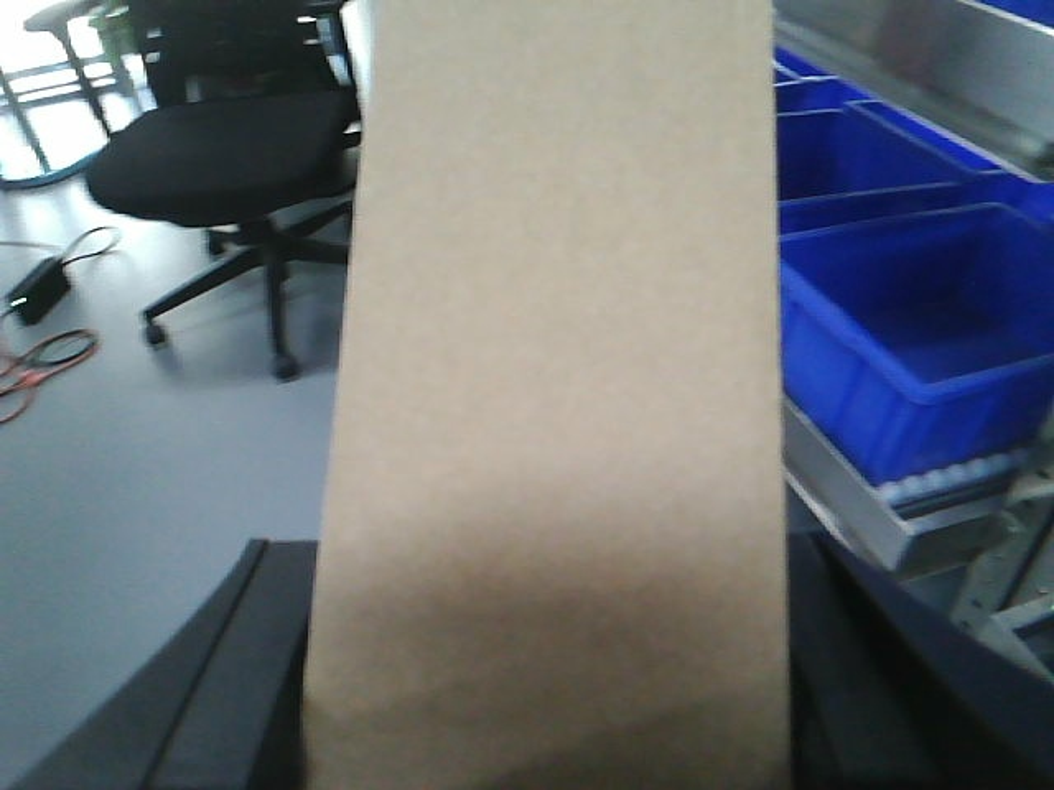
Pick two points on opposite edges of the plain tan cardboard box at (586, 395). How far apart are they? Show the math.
Physical size ≈ 4.5 cm
Edges: (340, 395), (778, 395)
Size in pixels = 778 - 340 = 438 px
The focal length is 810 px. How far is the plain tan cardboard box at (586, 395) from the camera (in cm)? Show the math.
Depth = focal length × physical size / size in pixels = 810 × 4.5 / 438 = 8.3 cm
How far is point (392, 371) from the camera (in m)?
0.08
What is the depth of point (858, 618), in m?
0.09
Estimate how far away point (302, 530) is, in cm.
141.6
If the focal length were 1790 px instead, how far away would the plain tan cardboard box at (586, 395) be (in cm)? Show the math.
Depth = focal length × physical size / size in pixels = 1790 × 4.5 / 438 = 18.4 cm
